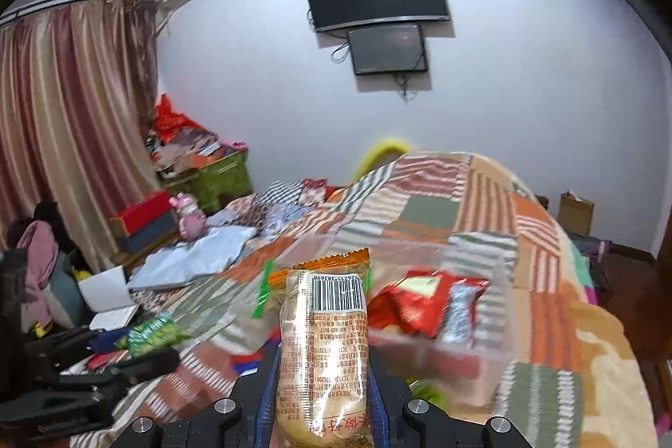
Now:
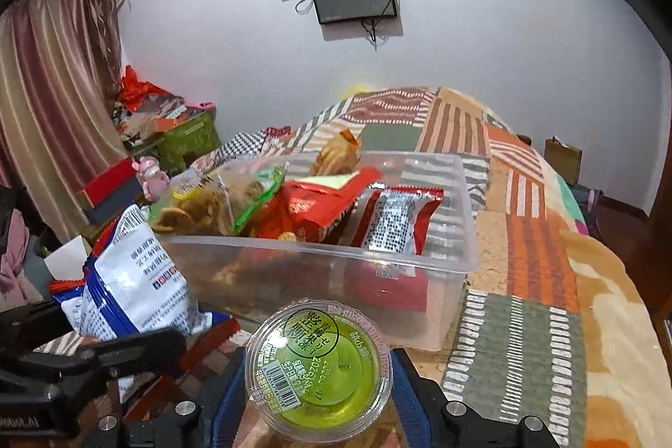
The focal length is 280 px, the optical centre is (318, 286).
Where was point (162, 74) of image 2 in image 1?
[197, 108]
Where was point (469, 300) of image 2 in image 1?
[505, 369]
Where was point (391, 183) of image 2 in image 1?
[446, 270]
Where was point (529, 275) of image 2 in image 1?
[546, 345]
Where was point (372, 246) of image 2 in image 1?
[446, 333]
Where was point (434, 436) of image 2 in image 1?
on the gripper
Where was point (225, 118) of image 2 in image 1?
[258, 160]
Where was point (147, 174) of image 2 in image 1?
[185, 211]
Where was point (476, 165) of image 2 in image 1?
[506, 244]
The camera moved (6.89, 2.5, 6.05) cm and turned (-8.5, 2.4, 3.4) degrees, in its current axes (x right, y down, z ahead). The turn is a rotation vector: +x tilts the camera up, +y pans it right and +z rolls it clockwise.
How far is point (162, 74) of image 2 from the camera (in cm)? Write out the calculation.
Same point in image 1: (197, 108)
Lens distortion: too large to triangulate
Depth by eye ~ 133.6 cm
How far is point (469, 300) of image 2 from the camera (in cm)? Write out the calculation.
Same point in image 1: (505, 369)
Lens distortion: too large to triangulate
Depth by eye ~ 18.3 cm
